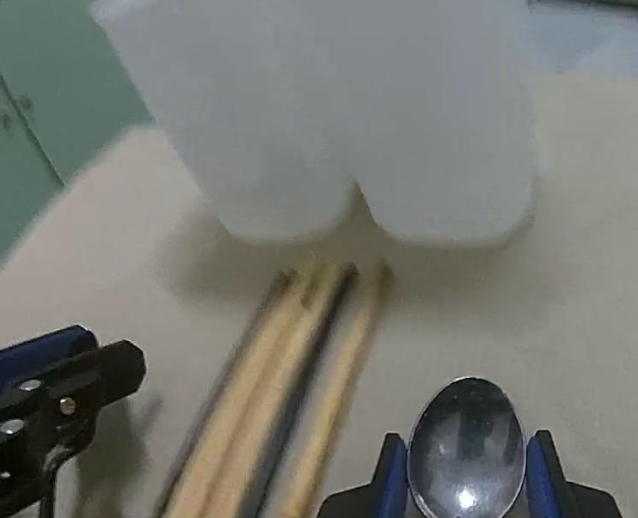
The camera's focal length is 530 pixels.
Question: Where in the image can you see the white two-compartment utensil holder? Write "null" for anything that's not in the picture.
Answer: (363,70)

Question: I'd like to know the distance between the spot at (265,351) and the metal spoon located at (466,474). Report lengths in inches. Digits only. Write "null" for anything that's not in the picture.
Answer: 3.8

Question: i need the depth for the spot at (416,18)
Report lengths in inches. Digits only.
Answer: 5.1

